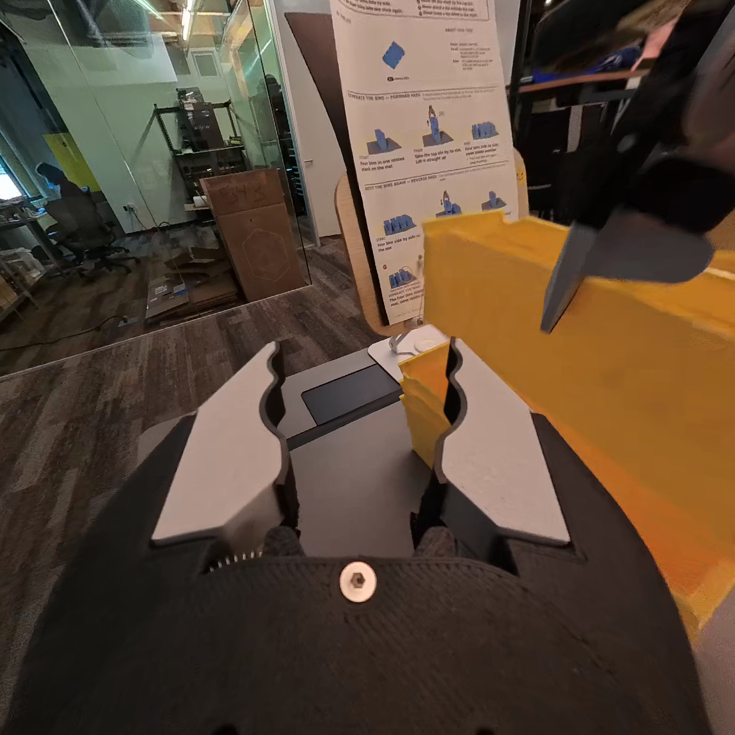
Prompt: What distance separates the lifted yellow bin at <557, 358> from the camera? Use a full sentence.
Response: The camera's distance to the lifted yellow bin at <557, 358> comes out to 0.21 m.

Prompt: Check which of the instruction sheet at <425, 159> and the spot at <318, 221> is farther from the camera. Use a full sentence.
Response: Between the instruction sheet at <425, 159> and the spot at <318, 221>, the one lying at greater depth is the spot at <318, 221>.

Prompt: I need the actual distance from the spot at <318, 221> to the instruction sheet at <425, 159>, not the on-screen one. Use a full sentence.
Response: Measured in 3D, the distance from the spot at <318, 221> to the instruction sheet at <425, 159> is 4.10 m.

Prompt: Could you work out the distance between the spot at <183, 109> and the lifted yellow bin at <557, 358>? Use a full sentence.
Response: The spot at <183, 109> and the lifted yellow bin at <557, 358> are 6.36 m apart.

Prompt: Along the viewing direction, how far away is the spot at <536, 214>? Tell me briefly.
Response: The camera depth at the spot at <536, 214> is 2.87 m.

